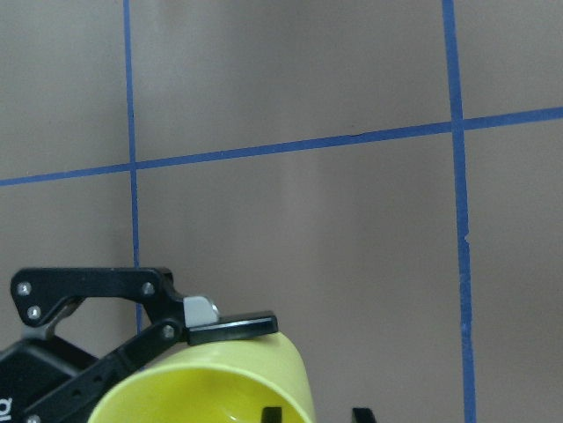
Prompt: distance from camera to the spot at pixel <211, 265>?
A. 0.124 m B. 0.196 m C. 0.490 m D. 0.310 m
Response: C

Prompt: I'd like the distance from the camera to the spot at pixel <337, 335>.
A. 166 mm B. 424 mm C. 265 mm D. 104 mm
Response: B

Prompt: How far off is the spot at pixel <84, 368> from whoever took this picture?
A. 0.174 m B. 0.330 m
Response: A

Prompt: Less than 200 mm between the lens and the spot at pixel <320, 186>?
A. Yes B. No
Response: B

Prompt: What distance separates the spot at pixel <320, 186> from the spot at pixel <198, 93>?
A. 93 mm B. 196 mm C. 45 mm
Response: B

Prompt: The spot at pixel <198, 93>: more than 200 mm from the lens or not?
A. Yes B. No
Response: A

